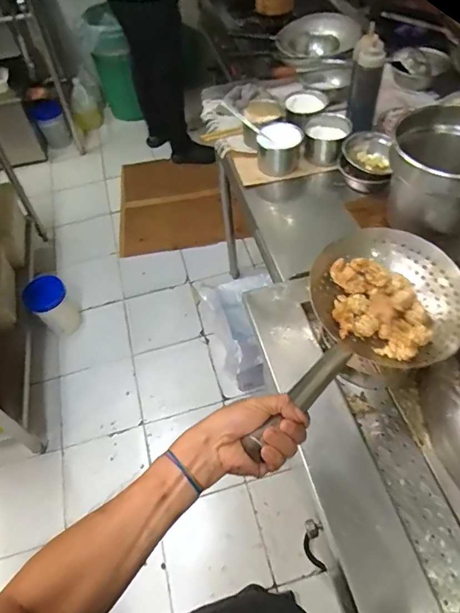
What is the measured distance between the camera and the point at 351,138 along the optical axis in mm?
1008

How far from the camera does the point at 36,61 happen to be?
199.8cm

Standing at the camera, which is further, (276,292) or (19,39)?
(19,39)

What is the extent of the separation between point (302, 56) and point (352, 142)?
0.587 meters

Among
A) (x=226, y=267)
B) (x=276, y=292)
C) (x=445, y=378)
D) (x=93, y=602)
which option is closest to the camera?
(x=93, y=602)

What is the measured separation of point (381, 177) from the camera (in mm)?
1007

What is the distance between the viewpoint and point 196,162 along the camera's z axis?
2295mm

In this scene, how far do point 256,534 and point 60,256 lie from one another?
1375 mm

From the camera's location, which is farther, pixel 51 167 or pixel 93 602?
pixel 51 167

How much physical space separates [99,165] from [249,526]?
6.039ft

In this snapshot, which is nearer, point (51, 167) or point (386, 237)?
point (386, 237)

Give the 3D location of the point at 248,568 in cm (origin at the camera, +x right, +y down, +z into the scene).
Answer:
(5.2, 74.9, 124.5)

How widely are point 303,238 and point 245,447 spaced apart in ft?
2.572

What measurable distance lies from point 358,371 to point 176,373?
97.0 cm

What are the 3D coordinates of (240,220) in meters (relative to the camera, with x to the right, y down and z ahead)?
(0.046, -0.368, 1.859)

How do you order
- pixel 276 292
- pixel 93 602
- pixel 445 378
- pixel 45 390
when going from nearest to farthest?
pixel 93 602, pixel 445 378, pixel 276 292, pixel 45 390

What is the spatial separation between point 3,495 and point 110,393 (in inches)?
18.33

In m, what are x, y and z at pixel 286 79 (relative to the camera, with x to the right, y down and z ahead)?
(0.164, -0.660, 1.269)

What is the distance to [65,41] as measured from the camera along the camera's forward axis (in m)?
2.096

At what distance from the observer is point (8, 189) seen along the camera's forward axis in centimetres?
173.0

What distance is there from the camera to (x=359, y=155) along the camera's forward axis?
1045mm

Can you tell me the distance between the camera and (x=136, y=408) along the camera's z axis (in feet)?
5.119

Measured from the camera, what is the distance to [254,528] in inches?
51.87
